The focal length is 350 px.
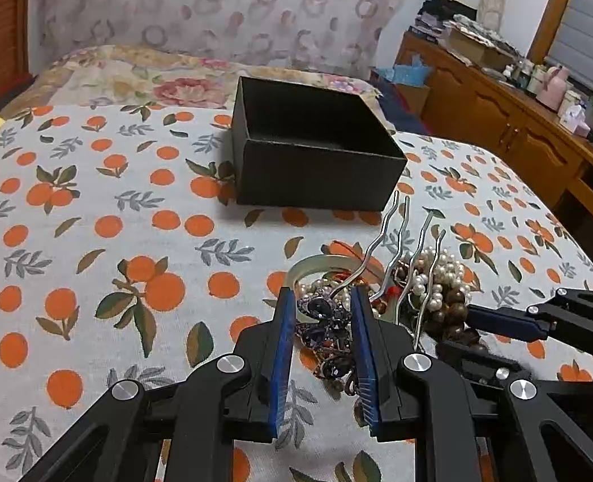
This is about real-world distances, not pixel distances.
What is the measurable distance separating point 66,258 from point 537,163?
5.175ft

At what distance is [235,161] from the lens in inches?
11.05

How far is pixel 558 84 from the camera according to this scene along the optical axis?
1222mm

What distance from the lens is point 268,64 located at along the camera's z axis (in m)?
1.962

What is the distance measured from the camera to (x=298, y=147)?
0.765 feet

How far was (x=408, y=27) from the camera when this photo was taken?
1.936 m

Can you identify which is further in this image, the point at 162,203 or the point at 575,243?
the point at 575,243

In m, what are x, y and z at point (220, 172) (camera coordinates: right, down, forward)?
(-0.065, -0.057, 0.286)

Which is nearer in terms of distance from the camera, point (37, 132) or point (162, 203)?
point (162, 203)

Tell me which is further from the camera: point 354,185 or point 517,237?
point 517,237

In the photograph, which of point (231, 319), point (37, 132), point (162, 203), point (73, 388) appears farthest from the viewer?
point (37, 132)

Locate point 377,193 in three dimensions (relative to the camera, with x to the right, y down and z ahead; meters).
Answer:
(0.066, -0.038, 0.279)

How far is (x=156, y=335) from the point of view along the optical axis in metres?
0.173

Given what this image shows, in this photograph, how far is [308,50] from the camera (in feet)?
6.351

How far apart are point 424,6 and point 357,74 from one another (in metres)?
0.685

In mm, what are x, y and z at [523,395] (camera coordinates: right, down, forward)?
(50, 37, 62)

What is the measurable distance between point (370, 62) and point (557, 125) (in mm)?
1304

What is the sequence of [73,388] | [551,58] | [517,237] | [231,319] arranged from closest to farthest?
[73,388] → [231,319] → [517,237] → [551,58]

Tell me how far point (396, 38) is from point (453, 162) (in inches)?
80.88

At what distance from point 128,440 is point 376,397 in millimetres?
55

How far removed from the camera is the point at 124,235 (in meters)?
0.214

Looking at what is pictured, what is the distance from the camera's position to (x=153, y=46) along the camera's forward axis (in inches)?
66.17

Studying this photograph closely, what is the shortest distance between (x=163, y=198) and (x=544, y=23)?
2.185 meters
